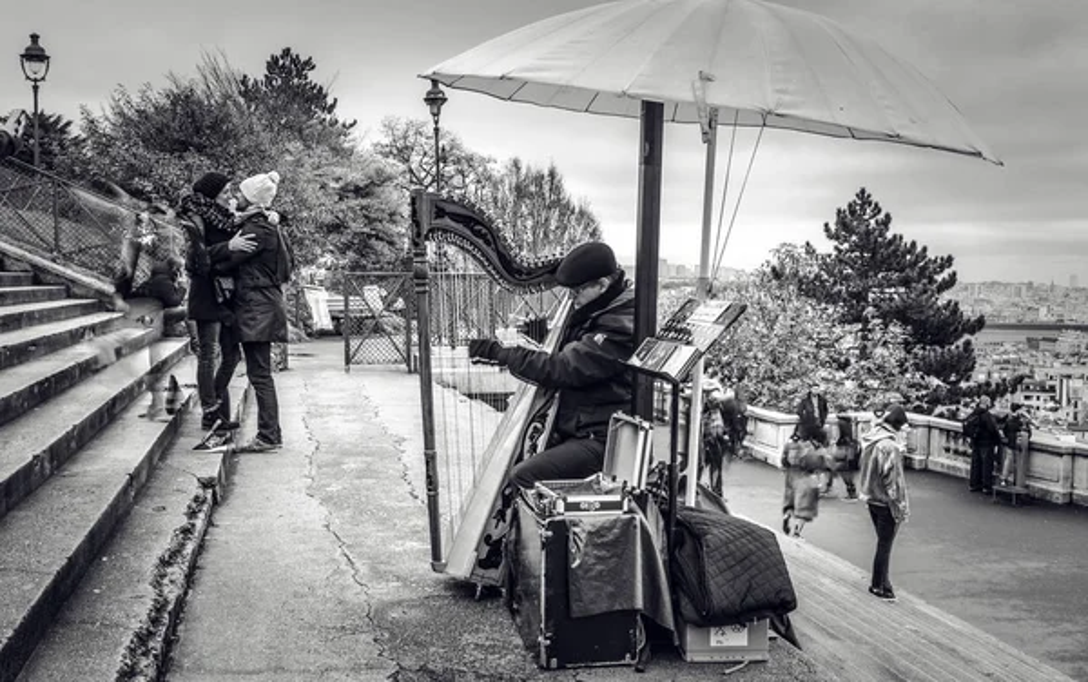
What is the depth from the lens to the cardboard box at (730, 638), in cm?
366.6
